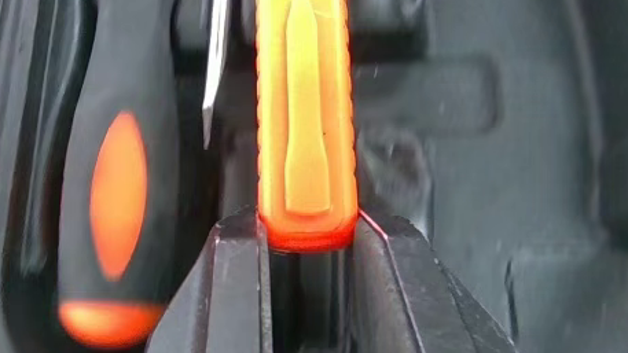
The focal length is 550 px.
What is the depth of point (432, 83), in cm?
12.6
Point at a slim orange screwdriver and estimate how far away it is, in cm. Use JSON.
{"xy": [304, 62], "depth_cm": 9.4}
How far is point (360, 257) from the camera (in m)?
0.088
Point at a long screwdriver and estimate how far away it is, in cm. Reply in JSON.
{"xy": [120, 192], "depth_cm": 11.2}
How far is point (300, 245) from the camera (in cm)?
8.9
